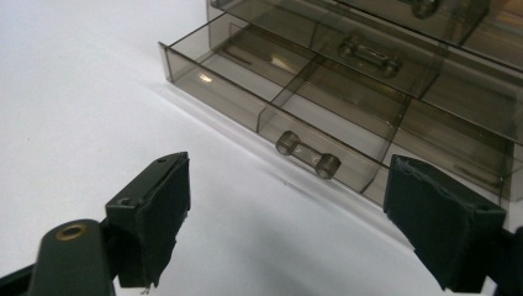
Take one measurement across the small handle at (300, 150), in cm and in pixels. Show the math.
Real size ≈ 3.4 cm
Opposite edges: (280, 138), (335, 171)
Size in the image = √((335 - 280)² + (171 - 138)²) = 64 px
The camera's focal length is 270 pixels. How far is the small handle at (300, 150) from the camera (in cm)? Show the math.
Depth = focal length · real size / size in the image = 270 · 3.4 / 64 = 14.3 cm
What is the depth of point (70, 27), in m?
0.219
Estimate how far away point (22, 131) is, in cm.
15.7
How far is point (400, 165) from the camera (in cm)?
8.7
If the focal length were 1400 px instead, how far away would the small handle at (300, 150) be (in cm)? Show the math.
Depth = focal length · real size / size in the image = 1400 · 3.4 / 64 = 74.4 cm
